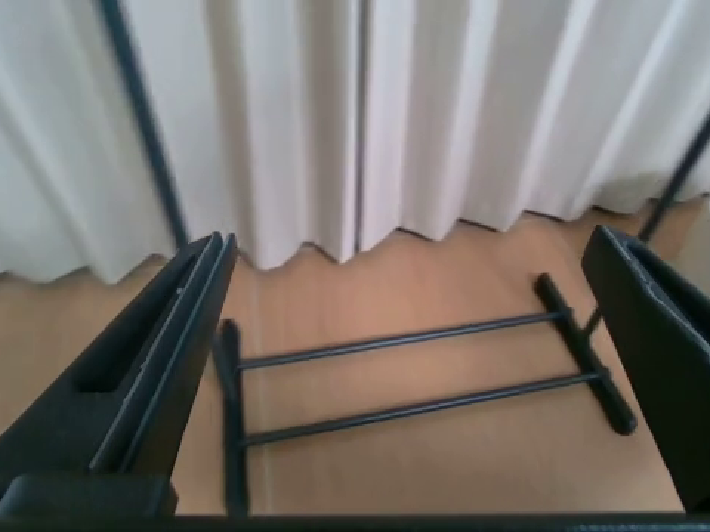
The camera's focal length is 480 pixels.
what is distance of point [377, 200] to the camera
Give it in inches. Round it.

~45 inches.

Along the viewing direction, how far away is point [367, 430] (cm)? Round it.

~95 centimetres.

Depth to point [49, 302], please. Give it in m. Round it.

~1.20 metres.

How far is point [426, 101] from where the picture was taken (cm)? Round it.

~102 centimetres.

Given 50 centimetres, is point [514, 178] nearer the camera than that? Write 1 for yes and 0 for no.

0

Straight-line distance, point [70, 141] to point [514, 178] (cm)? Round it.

~98 centimetres.

